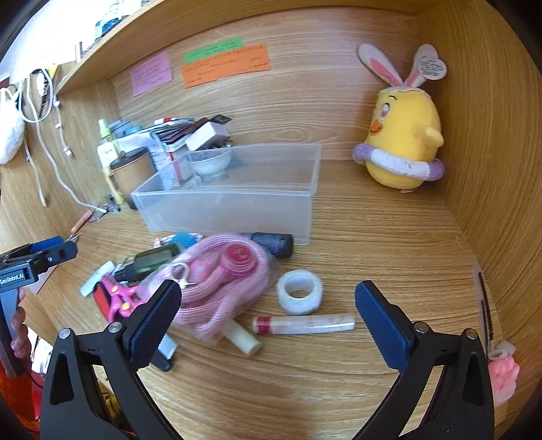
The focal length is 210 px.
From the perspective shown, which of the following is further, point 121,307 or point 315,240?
point 315,240

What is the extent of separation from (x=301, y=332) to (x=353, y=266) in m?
0.094

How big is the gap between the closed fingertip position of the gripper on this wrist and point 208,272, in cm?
7.2

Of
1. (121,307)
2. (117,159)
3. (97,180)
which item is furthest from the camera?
(97,180)

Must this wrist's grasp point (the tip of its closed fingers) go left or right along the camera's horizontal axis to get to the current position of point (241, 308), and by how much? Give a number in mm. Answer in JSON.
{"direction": "left", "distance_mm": 22}

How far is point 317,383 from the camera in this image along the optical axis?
0.121 meters

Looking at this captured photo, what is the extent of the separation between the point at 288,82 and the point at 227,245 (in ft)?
1.163

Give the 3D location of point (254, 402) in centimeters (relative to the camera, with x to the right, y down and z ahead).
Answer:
(-0.9, 13.2, 11.4)

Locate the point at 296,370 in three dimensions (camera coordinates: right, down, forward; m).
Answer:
(0.023, 0.113, 0.132)

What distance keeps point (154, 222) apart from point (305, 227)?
0.229 m

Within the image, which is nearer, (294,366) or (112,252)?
(294,366)

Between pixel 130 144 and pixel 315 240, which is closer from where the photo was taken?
pixel 315 240

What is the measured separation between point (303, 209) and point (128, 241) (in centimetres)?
29.2

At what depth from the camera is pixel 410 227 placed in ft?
0.768

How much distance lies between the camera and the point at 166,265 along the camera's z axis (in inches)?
6.79

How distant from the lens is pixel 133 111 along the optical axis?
450 mm

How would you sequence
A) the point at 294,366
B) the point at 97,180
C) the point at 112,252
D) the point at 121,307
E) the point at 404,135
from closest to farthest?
the point at 294,366
the point at 121,307
the point at 404,135
the point at 112,252
the point at 97,180

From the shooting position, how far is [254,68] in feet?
1.126

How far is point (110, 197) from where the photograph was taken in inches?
17.92

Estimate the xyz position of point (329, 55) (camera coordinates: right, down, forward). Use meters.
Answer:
(0.121, -0.327, 0.291)

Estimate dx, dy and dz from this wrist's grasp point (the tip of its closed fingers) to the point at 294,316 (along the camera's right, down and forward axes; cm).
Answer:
(2.1, 3.9, 3.0)

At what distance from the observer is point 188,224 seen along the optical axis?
0.275 metres

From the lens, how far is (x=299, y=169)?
0.343m

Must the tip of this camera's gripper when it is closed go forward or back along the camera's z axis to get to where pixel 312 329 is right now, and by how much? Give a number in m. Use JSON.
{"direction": "forward", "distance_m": 0.021}

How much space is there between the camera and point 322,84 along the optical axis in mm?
337

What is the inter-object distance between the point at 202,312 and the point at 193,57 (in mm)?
502

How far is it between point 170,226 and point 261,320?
0.206m
